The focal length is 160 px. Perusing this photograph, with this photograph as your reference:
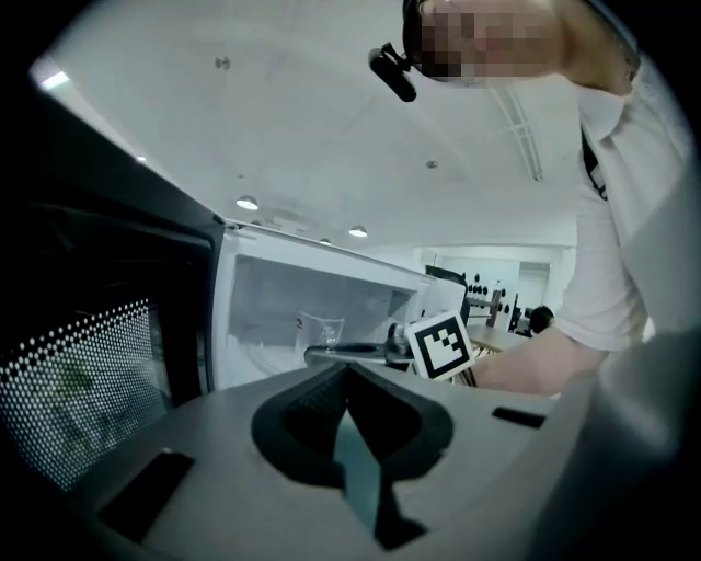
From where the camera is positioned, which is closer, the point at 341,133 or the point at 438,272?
the point at 438,272

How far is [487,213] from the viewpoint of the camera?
2545mm

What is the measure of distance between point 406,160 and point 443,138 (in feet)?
2.847

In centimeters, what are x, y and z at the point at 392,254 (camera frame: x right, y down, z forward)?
(143.8, -81.5, 535.1)

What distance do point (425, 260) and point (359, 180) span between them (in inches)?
123.68

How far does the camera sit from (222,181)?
11.401ft

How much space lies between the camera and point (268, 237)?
15.3 cm

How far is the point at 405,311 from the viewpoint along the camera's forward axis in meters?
0.289

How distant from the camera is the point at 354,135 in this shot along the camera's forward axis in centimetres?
238.6

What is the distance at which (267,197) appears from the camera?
4.788 metres

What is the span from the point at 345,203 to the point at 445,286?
5.115m

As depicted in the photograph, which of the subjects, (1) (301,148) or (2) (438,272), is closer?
(2) (438,272)

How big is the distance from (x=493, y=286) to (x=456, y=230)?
2.119 meters

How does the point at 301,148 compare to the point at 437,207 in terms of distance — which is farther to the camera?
the point at 437,207

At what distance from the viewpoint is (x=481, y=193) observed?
2.602 metres

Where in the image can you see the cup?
(318,329)

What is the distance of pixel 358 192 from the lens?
4.170 m

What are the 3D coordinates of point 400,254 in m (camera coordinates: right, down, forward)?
(1.628, -0.784, 5.115)
